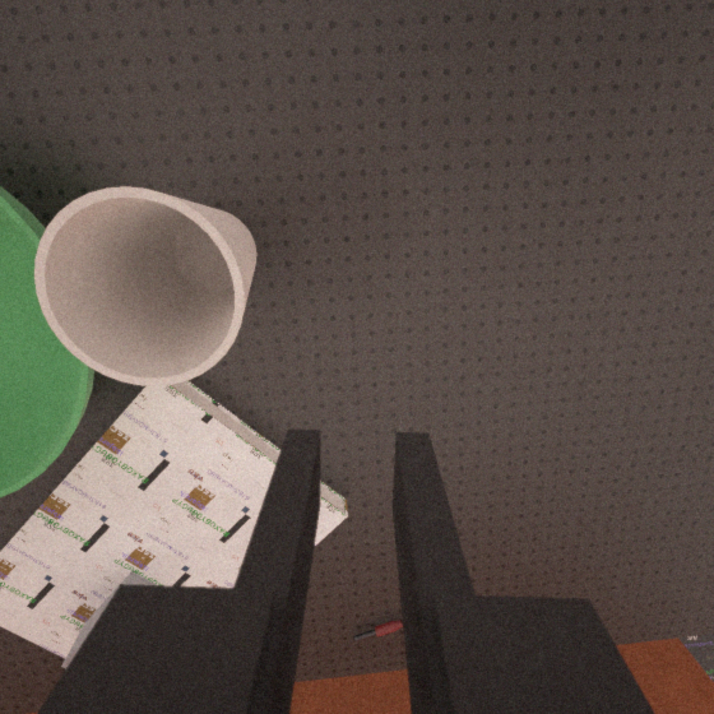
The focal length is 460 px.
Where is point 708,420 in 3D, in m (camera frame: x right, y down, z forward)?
(0.236, 0.042, 0.309)

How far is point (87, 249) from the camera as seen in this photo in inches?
6.44

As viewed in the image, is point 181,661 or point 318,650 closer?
point 181,661

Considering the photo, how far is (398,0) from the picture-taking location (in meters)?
0.22

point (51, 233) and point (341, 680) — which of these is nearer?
point (51, 233)

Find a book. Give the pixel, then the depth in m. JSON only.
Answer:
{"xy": [143, 514], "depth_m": 0.281}

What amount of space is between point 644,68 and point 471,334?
16.0 cm

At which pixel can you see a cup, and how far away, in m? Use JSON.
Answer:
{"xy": [144, 283], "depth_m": 0.209}

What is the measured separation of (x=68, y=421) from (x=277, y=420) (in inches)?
4.35

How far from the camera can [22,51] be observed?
0.21 meters

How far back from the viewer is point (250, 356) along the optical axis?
0.27 metres

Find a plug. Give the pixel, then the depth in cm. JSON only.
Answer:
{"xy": [380, 630], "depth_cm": 34.4}

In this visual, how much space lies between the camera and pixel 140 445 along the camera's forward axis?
10.44 inches

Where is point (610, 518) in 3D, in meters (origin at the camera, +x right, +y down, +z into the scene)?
(0.182, 0.116, 0.331)

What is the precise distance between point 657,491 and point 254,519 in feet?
0.92

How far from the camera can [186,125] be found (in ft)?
0.75

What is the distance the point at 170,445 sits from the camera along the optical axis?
26.6 cm

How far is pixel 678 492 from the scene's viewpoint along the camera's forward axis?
328 mm

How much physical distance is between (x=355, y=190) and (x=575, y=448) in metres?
0.22

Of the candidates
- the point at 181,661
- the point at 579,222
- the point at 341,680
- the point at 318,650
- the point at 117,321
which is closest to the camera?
the point at 181,661
